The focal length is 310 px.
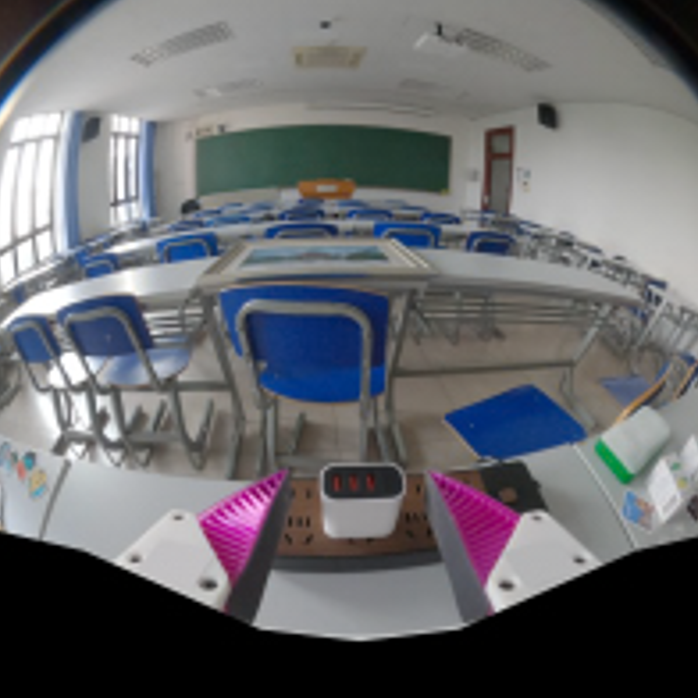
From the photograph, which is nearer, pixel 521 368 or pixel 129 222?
pixel 521 368

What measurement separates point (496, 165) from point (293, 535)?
699.7 centimetres

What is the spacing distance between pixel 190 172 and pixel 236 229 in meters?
5.650

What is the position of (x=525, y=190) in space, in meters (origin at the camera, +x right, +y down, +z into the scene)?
(3.109, -2.875, 4.373)

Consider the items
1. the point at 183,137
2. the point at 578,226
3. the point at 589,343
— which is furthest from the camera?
the point at 183,137

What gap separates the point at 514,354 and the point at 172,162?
7.338 m

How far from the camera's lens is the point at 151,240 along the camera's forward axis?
1665 millimetres

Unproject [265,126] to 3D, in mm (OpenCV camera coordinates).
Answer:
(-1803, -4695, 5121)

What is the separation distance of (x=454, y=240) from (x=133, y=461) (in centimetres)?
210.1

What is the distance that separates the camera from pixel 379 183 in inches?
236.81

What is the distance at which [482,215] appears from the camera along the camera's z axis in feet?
13.851

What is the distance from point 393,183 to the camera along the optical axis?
603.2cm

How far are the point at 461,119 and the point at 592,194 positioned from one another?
4091mm

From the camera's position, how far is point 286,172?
18.679 ft

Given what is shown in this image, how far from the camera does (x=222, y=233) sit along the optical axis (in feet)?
5.312

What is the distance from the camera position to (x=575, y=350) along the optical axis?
81.63 inches

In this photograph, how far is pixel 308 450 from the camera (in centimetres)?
124.8

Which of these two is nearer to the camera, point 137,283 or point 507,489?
point 507,489

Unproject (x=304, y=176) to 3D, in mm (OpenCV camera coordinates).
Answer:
(-957, -3624, 5779)

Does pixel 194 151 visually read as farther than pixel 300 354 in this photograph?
Yes

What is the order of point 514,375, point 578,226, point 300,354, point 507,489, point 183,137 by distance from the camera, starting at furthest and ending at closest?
point 183,137, point 578,226, point 514,375, point 300,354, point 507,489

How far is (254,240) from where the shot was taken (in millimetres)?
1142

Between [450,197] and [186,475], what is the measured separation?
7.192 m
